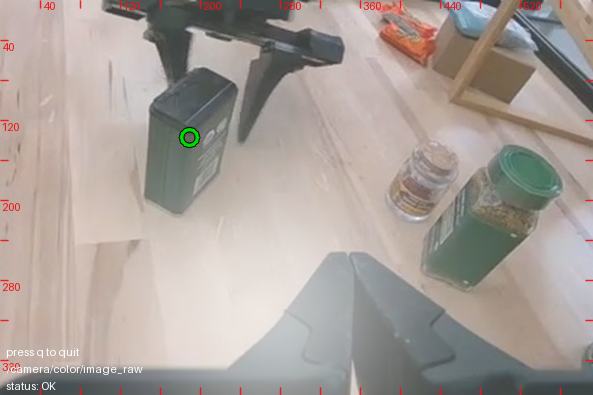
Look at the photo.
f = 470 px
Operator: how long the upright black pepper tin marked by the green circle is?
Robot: 96 millimetres end to end.
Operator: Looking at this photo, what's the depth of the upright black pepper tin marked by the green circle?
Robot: Around 274 millimetres.
